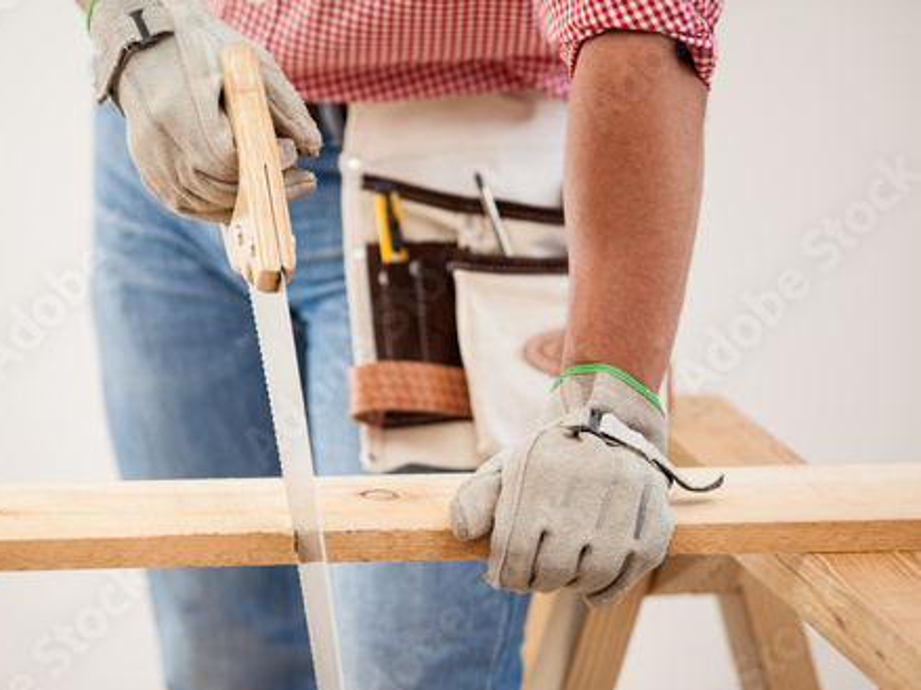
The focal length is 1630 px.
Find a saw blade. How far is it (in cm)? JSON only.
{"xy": [296, 479], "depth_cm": 102.6}
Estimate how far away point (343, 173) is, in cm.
124.9
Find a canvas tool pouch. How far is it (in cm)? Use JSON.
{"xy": [452, 273], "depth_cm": 127.2}
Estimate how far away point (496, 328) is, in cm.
124.8
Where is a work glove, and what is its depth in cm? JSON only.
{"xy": [577, 493], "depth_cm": 96.9}
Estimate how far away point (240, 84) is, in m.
0.967
